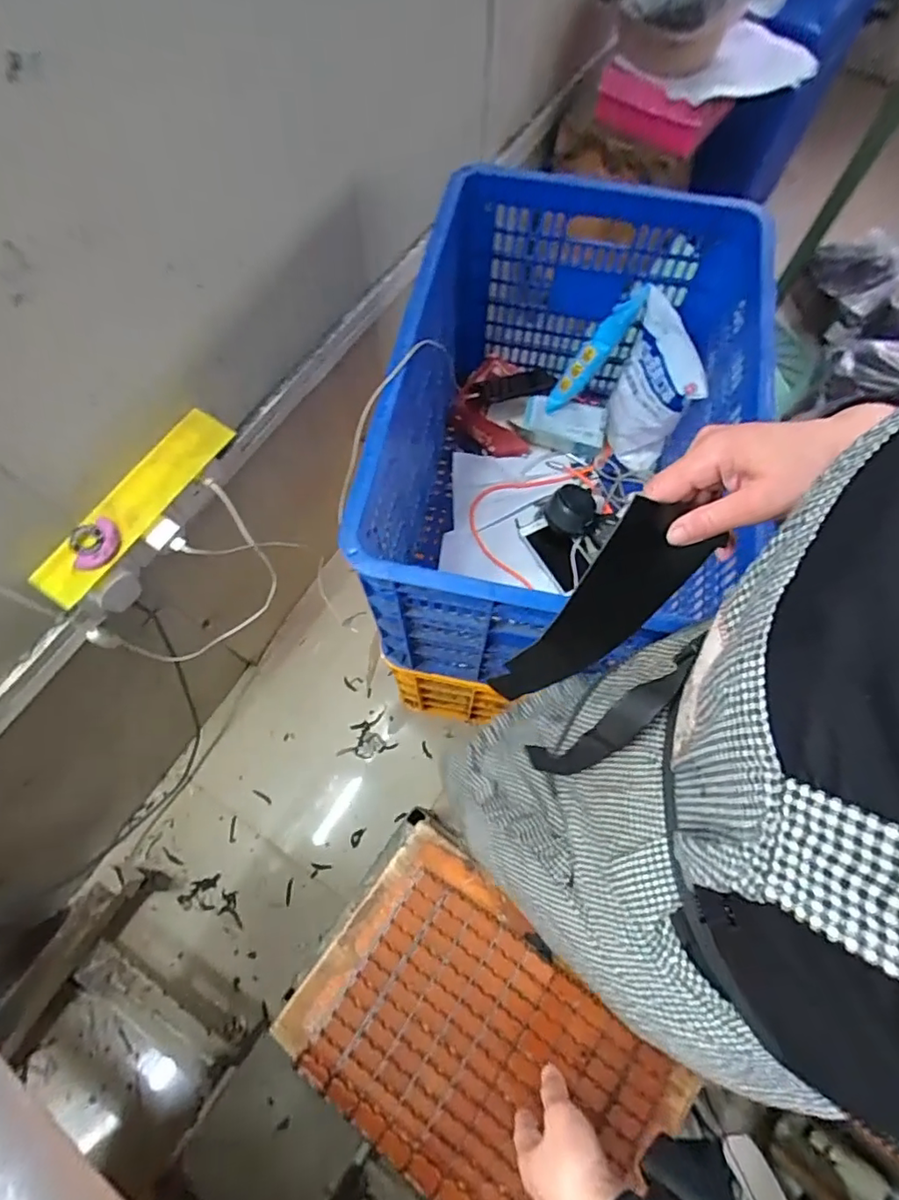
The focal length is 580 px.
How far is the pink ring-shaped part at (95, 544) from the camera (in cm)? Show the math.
Edge pixels: (96, 519), (96, 570)
True size ≈ 6.0 cm
Size in pixels = 570 − 519 = 51 px
Depth = focal length × true size / size in pixels = 580 × 6.0 / 51 = 68.2 cm
